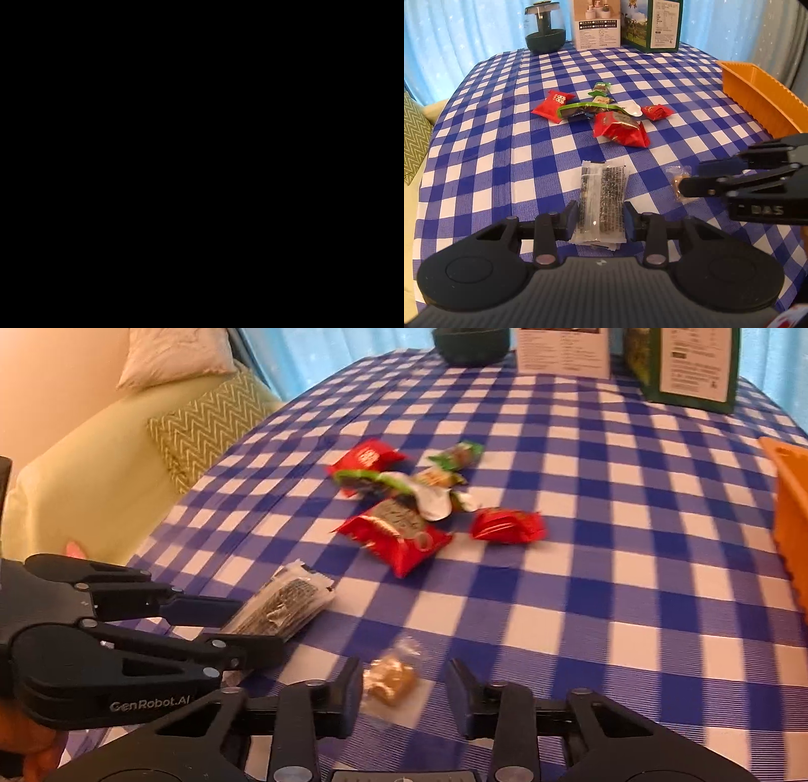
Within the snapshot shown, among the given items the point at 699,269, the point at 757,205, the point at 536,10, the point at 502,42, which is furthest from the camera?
the point at 502,42

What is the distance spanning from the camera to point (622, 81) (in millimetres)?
339

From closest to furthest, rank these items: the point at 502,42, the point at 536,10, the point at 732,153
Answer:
1. the point at 732,153
2. the point at 536,10
3. the point at 502,42

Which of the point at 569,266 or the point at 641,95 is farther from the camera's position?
the point at 641,95

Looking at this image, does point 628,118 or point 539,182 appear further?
point 628,118

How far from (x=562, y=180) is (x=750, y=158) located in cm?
19.6

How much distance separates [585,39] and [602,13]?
95 mm

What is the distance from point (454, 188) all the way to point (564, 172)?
15.3 centimetres

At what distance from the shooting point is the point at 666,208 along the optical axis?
176 mm

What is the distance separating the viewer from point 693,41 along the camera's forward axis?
721 mm

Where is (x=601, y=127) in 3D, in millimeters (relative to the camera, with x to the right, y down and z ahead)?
(1, -37, 214)

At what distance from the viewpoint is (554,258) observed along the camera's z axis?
0.06m

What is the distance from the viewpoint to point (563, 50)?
1.609ft

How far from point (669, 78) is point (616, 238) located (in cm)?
34.8

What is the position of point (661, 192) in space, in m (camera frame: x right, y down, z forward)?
(0.064, 0.034, 0.189)

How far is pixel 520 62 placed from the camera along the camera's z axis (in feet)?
1.46

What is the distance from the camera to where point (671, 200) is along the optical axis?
0.597 ft

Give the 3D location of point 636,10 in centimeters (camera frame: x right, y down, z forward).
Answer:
(9.9, -41.5, 39.4)

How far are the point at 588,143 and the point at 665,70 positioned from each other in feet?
0.94

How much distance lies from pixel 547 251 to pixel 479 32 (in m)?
1.00

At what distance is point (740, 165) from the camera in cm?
14.8

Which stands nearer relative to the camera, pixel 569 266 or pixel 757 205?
pixel 569 266

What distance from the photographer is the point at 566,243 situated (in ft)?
0.50
